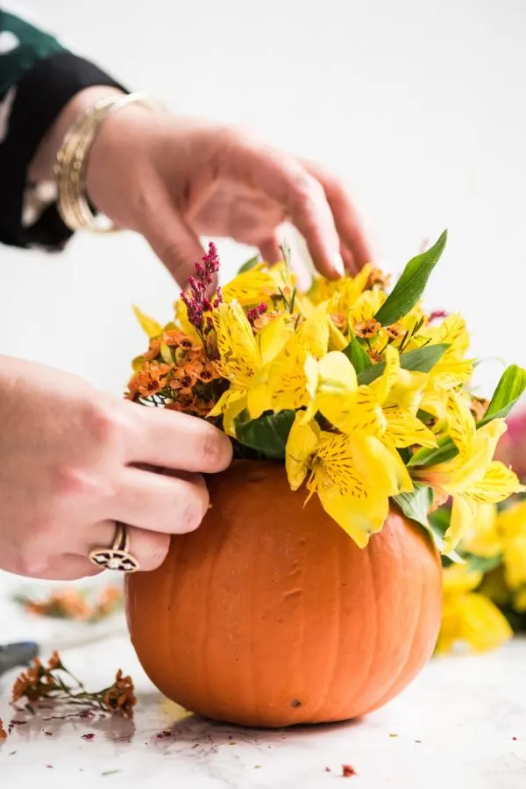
Let me know the depth of the pumpkin @ (284, 608). (in centimeters) A rough figure will do. Use a full sentence. Measured from the camera, the pumpkin @ (284, 608) is 68 cm away.
How wide should I open the fingers to get around the pumpkin @ (284, 608)? (in centimeters) A rough figure will do. Use a full sentence. The physical width of the pumpkin @ (284, 608) comes out to 16 cm.
Tell me how wide the ornate ring @ (116, 553) is. (in centimeters) A rough figure will do. Use a full sentence. To fit around the ornate ring @ (116, 553), the fingers should spread 2 cm.
